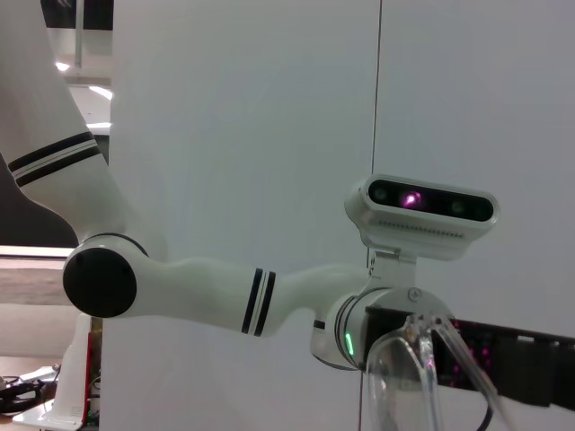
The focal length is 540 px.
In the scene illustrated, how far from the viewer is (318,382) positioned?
771 mm

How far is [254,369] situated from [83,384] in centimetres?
137.0

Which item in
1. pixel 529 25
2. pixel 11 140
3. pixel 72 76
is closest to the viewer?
pixel 11 140

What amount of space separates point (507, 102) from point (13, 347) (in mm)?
2822

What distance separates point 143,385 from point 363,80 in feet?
1.731

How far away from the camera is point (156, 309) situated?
467mm

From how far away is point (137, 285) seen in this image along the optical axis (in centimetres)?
45.4

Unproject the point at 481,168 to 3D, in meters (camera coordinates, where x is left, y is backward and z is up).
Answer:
(-0.260, -0.757, 0.067)

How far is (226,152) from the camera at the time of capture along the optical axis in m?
0.761

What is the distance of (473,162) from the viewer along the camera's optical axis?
757 millimetres

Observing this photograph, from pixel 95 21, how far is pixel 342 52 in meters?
3.321

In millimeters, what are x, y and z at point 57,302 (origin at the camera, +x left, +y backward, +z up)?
(1548, -3610, -561)

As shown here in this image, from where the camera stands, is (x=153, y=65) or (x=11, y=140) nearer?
(x=11, y=140)

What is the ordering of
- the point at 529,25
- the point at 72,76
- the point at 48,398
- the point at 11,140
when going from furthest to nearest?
1. the point at 72,76
2. the point at 48,398
3. the point at 529,25
4. the point at 11,140

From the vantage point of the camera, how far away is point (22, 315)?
128.17 inches

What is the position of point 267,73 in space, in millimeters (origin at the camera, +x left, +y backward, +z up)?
(36, -756, 200)

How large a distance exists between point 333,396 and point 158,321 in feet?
0.882

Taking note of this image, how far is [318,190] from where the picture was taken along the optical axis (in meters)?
0.760

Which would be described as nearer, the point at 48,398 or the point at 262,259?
the point at 262,259

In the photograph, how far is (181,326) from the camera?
77.1 cm

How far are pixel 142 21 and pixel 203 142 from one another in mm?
184

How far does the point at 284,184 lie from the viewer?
76.1cm

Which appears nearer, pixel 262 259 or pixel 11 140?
pixel 11 140
